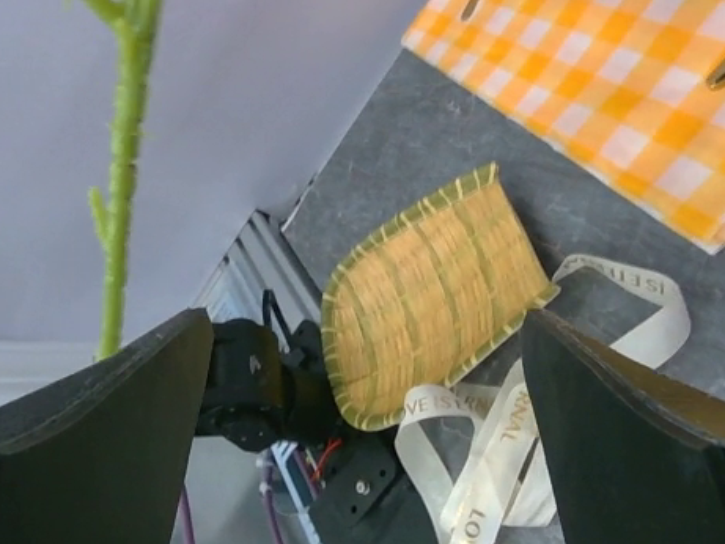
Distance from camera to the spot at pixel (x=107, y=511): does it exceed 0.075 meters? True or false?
True.
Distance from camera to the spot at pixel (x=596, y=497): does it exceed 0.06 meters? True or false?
True.
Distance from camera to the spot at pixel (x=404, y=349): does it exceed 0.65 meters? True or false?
False.
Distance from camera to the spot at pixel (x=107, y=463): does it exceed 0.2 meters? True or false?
False.
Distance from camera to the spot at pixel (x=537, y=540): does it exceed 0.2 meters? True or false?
True.
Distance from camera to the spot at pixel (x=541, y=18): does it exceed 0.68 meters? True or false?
False.
